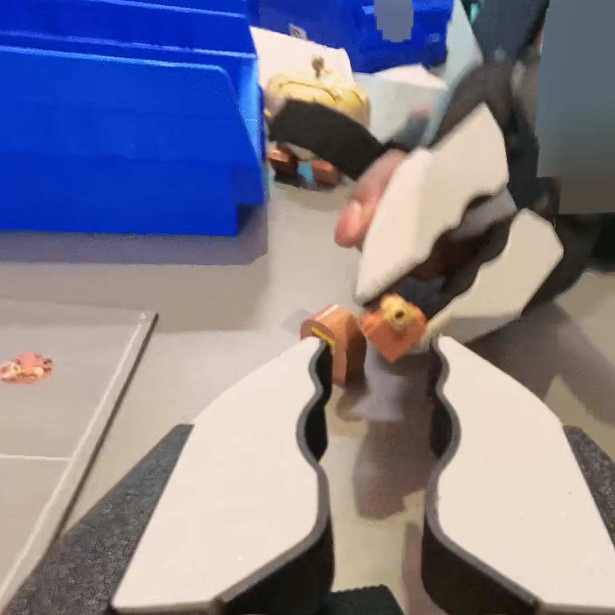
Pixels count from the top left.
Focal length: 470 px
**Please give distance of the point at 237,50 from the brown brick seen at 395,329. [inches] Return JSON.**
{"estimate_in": 14.9}

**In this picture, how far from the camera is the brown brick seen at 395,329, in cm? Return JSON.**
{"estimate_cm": 14.4}

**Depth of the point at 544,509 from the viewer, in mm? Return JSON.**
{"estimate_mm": 65}

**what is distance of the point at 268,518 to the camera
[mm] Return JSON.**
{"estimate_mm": 71}

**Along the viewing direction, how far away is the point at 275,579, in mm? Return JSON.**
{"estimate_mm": 62}

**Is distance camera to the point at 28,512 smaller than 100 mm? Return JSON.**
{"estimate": false}

